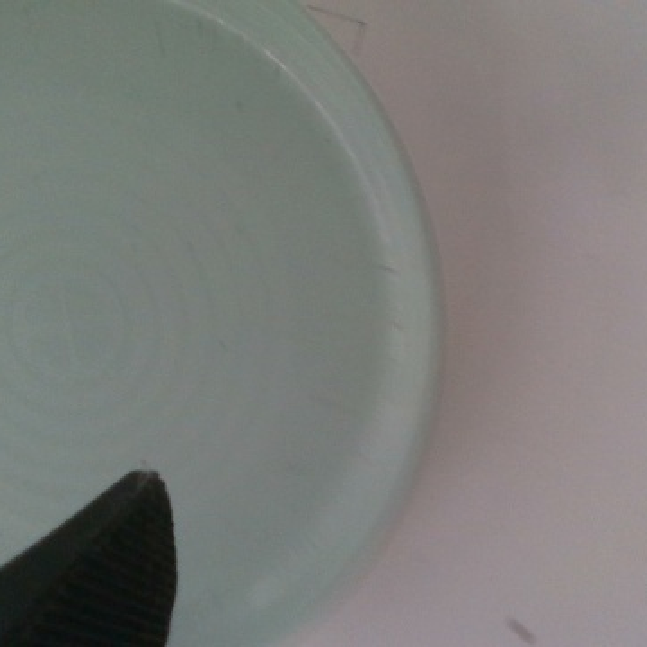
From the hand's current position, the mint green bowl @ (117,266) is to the left.
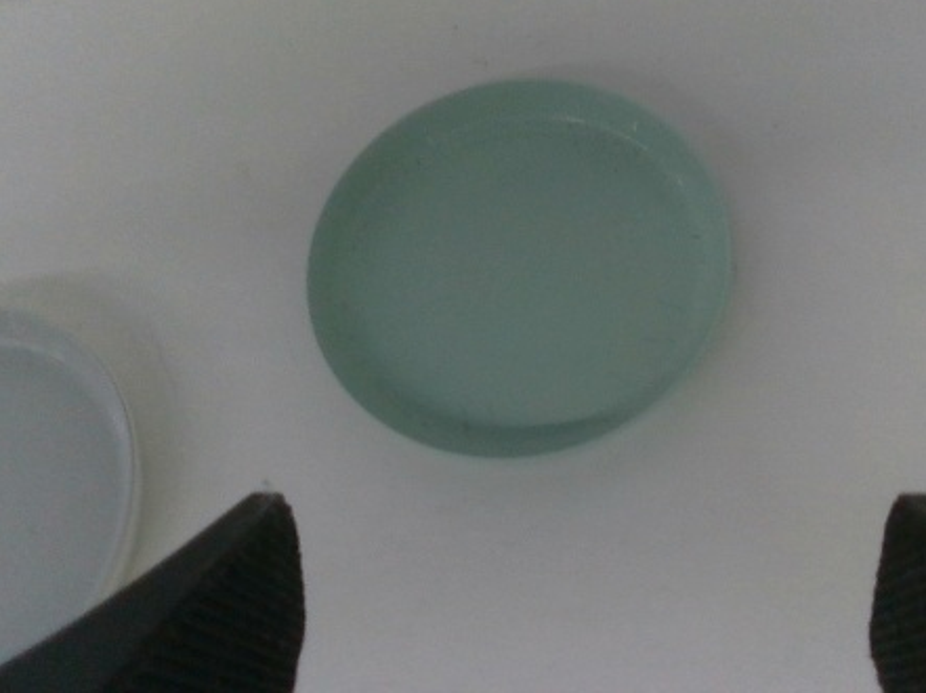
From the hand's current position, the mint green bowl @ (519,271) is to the left.
